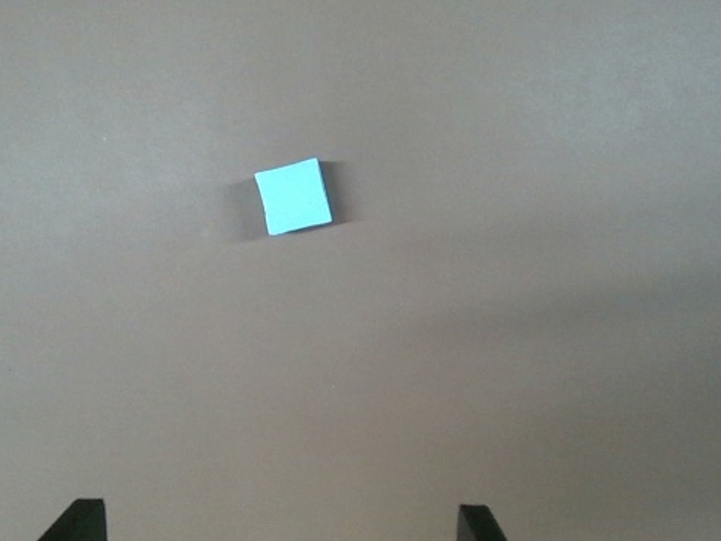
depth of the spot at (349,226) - 61 cm.
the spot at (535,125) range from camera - 61 cm.
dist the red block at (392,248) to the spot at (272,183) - No red block in view.
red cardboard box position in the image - No red cardboard box in this image.
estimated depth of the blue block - 55 cm.
